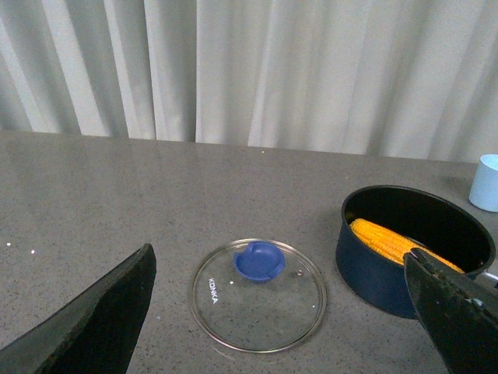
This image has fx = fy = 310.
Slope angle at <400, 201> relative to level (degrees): 88 deg
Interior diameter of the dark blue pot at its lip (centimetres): 15.2 cm
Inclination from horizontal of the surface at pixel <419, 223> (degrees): 88 deg
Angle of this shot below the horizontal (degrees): 31 deg
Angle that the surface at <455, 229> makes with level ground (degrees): 87 deg
